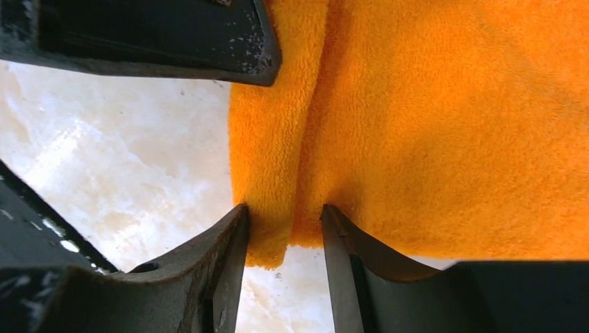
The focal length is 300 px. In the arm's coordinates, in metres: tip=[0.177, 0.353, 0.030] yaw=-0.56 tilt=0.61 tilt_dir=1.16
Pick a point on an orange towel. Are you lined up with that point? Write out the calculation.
Orange towel: at (416, 126)
Spot straight below the gripper: (286, 209)
Error right in the picture ≈ 0.058 m
Error up in the picture ≈ 0.042 m
Picture right, in the arm's axes = (cos(yaw), sin(yaw)) = (cos(-0.56), sin(-0.56)) = (0.847, -0.531)
Picture up, in the arm's axes = (-sin(yaw), cos(yaw)) = (0.531, 0.847)
Move = error right × picture right + error up × picture up = 0.058 × (0.847, -0.531) + 0.042 × (0.531, 0.847) = (0.071, 0.005) m
Goal = tip + move = (0.177, 0.353) + (0.071, 0.005) = (0.248, 0.358) m
Length of the move = √(0.071² + 0.005²) = 0.071 m
Lined up (within 0.02 m)? 0.071 ≥ 0.02, so no
